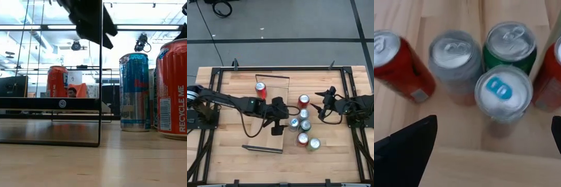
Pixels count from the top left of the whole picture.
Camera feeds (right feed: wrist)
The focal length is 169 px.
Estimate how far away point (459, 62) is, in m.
0.189
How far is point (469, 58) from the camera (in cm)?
19.0
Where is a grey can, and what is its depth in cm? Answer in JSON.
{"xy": [455, 57], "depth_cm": 19.2}
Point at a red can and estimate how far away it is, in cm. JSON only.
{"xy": [392, 62], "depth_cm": 19.9}
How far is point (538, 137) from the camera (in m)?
0.266
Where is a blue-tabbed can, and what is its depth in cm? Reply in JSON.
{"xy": [503, 93], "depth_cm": 15.6}
